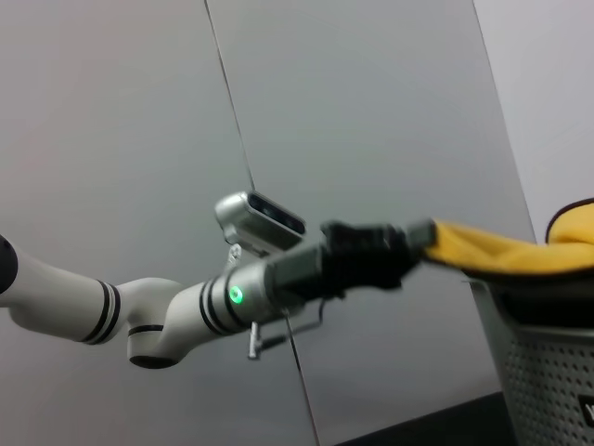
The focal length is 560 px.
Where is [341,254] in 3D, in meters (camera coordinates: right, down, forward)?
(0.027, 0.021, 0.398)

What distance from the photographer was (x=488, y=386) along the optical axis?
0.751m

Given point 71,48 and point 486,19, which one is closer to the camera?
point 71,48

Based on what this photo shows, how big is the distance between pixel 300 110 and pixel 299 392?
355 millimetres

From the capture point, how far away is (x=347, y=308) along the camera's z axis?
0.720 meters

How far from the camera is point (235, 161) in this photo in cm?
69.8

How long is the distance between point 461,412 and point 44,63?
66.2 centimetres

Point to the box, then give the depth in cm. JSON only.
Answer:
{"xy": [548, 373], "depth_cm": 41.8}

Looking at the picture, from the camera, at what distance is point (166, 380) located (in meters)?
0.666

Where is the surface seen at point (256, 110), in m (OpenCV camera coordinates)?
(-0.059, -0.143, 0.706)

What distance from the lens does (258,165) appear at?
0.704 meters

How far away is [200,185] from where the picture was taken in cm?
68.7

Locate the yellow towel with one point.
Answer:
(501, 255)

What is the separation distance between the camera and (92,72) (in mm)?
669

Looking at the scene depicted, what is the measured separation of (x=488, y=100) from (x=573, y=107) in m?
0.124

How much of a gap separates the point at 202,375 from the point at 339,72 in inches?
16.43

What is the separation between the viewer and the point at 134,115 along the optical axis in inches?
26.59
